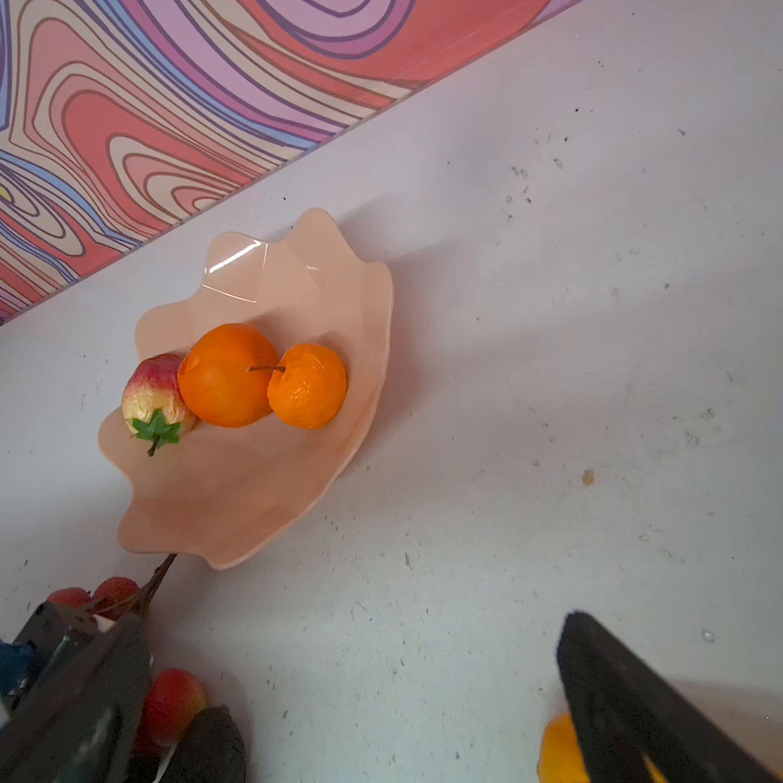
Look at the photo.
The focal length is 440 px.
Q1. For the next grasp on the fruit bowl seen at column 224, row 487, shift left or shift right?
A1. left

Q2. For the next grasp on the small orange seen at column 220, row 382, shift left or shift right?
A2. left

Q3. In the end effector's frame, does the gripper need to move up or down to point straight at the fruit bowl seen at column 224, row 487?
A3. down

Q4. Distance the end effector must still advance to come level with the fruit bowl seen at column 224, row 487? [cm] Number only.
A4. 20.2

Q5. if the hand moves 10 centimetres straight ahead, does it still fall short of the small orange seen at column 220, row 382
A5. Yes.

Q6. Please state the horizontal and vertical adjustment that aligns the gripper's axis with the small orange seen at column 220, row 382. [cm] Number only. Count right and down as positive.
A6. (-8.6, 5.2)

